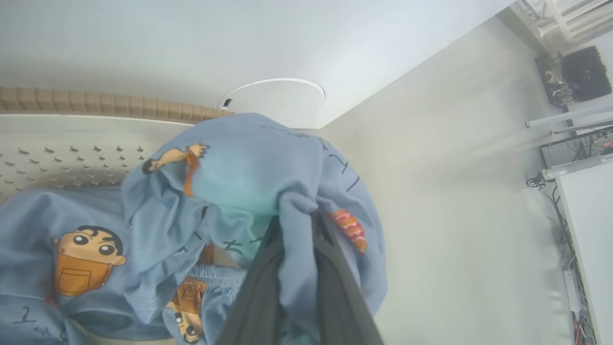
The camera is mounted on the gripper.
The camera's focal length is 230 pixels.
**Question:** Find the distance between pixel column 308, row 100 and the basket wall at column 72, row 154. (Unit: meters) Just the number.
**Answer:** 0.189

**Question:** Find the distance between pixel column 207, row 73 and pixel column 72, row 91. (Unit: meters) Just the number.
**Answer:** 0.083

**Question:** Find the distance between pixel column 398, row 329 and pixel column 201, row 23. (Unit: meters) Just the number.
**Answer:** 0.463

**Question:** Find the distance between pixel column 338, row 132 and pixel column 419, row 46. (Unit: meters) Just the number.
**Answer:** 0.250

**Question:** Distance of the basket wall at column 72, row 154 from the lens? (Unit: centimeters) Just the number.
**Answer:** 14.7

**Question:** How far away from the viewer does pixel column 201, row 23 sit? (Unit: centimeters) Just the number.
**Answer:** 12.4

